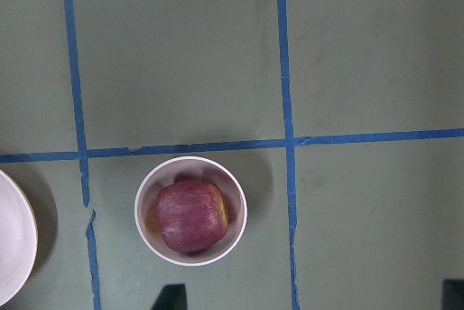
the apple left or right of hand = left
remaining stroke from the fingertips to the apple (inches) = 10.9
